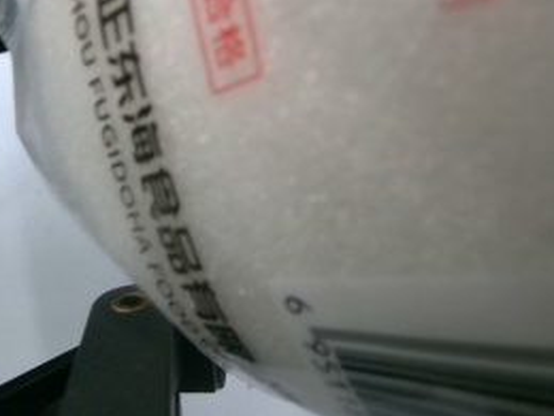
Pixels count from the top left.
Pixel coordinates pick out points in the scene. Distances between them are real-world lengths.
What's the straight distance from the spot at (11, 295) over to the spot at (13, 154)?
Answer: around 8.9 centimeters
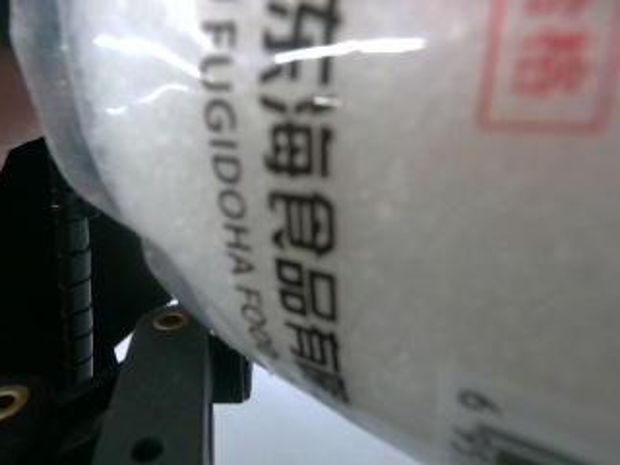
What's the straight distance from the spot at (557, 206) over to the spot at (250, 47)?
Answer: around 3.8 centimeters
